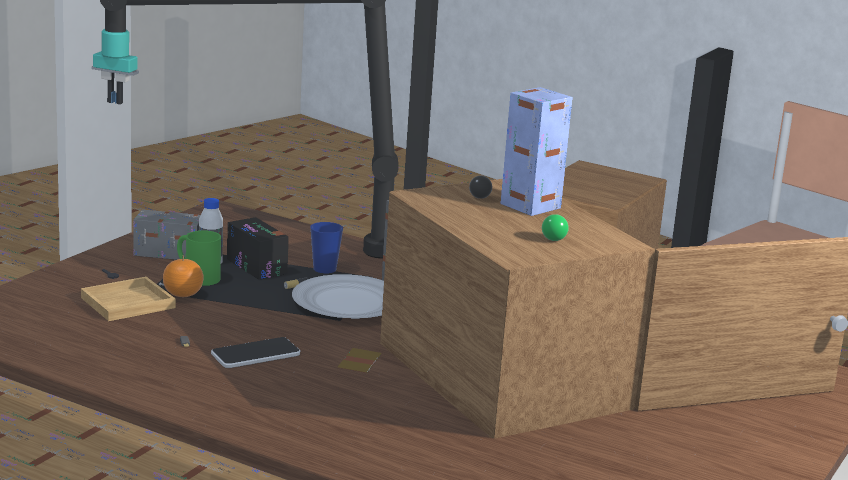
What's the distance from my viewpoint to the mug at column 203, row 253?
2.79m.
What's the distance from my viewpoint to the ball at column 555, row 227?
2.32m.
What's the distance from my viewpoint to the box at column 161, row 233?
2.91m.
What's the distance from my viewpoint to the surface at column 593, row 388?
2.38m.
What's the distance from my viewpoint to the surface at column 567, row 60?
6.00m.
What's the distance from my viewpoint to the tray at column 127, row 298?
2.73m.
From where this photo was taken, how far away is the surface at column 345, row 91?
6.92m.
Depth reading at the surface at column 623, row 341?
2.38m.
